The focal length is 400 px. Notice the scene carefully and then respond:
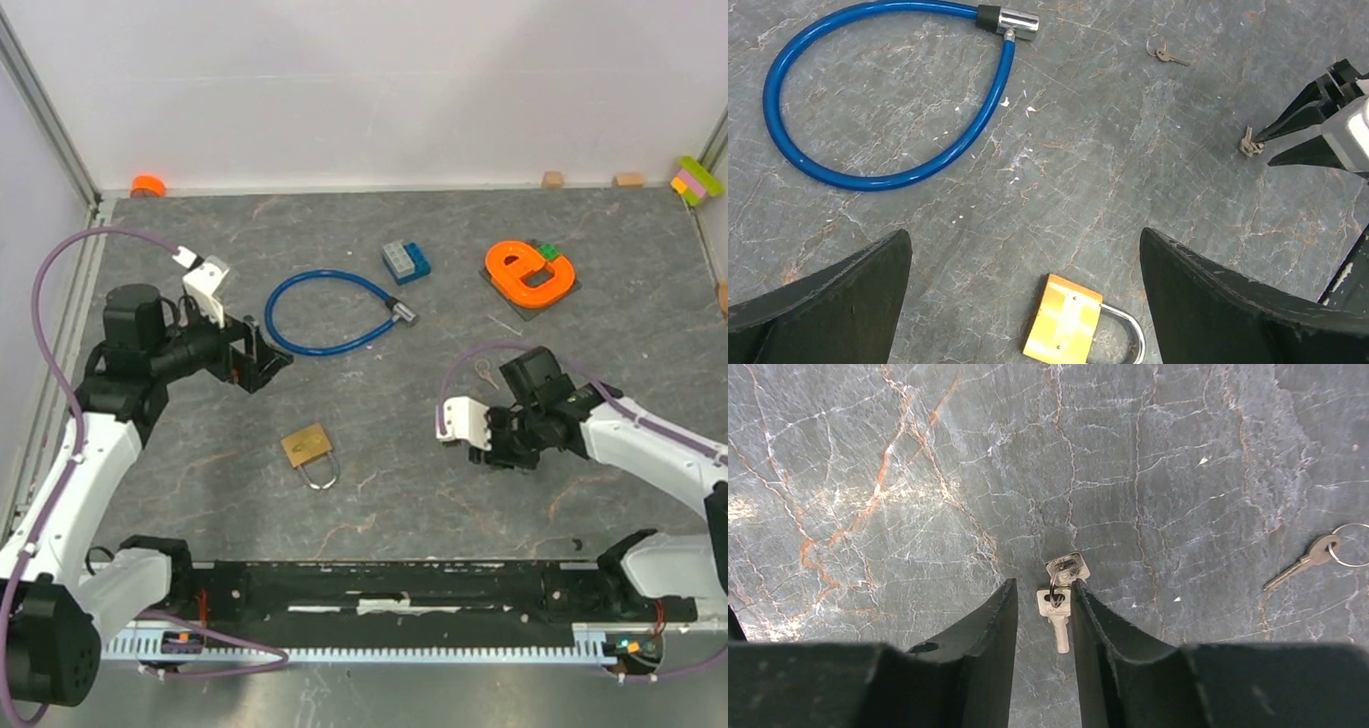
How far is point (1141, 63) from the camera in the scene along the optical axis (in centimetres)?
44.0

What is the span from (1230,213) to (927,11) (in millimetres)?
359

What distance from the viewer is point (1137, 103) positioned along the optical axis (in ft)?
1.38

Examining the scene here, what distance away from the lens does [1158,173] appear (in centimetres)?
40.2

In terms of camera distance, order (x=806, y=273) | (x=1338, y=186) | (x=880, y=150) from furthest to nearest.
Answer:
(x=1338, y=186)
(x=880, y=150)
(x=806, y=273)

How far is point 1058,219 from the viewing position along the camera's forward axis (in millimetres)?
356

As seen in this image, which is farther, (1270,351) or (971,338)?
(971,338)

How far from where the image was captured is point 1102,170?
1.261ft

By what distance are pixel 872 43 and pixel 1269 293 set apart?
1.220 feet

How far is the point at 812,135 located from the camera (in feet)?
1.04

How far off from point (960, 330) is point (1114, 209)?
0.570 feet

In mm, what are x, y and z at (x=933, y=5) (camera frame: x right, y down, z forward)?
(-110, -166, 372)

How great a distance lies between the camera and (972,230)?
33.1 cm

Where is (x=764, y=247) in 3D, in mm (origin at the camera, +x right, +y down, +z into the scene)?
(-211, 49, 283)

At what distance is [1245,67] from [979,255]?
15.14 inches

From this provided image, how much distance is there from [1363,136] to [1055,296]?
0.23 metres

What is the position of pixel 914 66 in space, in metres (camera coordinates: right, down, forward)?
(-0.123, -0.107, 0.362)

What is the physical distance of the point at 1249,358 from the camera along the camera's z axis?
0.08 metres

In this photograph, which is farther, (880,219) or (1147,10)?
(1147,10)

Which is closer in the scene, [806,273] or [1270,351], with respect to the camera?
[1270,351]

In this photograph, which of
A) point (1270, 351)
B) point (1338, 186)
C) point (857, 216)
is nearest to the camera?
point (1270, 351)

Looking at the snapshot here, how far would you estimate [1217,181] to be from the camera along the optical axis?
16.50 inches

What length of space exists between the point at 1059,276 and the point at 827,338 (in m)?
0.27
